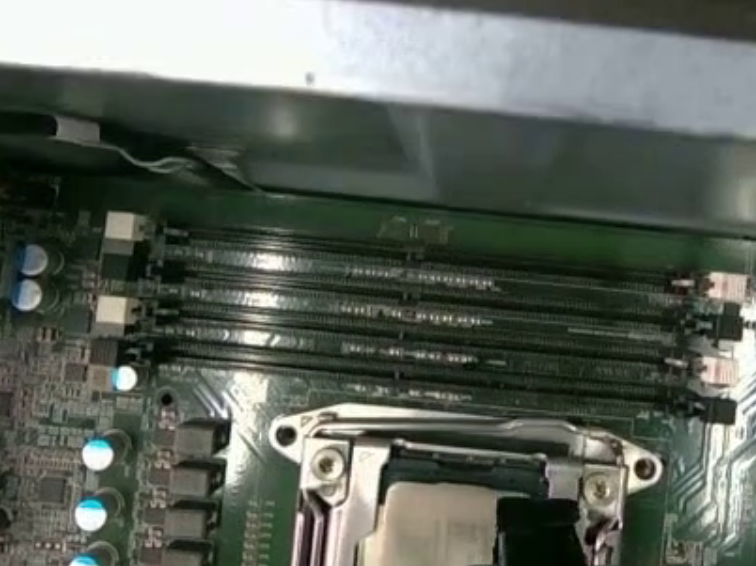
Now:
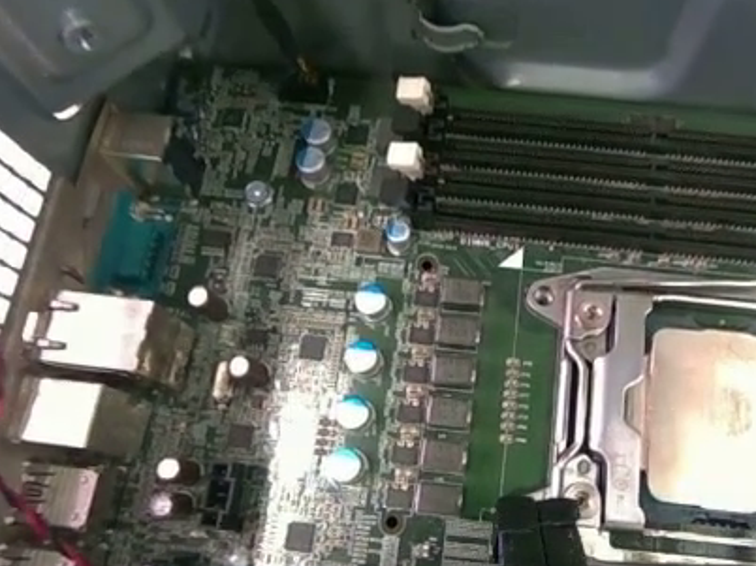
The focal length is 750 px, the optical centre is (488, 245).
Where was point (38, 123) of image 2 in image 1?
out of view
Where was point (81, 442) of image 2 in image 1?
out of view
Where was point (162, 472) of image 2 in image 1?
out of view
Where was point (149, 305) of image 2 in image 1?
out of view
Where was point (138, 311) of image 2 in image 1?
out of view
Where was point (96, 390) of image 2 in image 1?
out of view
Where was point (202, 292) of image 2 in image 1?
out of view
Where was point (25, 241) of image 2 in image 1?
out of view
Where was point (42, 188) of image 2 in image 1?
out of view
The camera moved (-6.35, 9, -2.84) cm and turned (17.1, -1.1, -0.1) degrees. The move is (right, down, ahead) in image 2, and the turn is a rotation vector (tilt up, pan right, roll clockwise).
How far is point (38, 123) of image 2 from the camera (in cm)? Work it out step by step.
In image 1: out of view, so can't triangulate
Estimated depth ≈ 16.3 cm
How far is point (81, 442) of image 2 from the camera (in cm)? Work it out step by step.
In image 1: out of view, so can't triangulate
Estimated depth ≈ 15.8 cm
